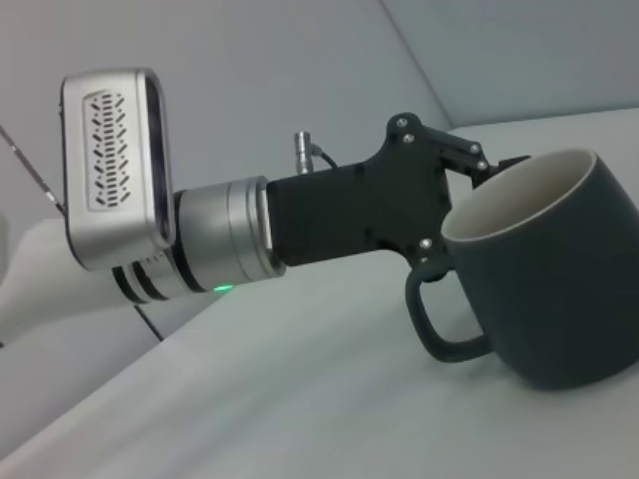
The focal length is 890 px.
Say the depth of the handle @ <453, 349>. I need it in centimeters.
46.9
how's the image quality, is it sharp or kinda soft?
it's a bit soft and low-res, but evenly lit and easy to make out.
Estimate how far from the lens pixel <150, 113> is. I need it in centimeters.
43.2
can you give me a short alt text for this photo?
robot arm with its gripper at a dark mug
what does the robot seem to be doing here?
gripping or reaching for a mug
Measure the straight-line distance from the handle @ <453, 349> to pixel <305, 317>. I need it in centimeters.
24.4
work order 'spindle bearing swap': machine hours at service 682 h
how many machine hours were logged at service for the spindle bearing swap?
it was logged at 682 h.
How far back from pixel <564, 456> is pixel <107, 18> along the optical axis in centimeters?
43.1
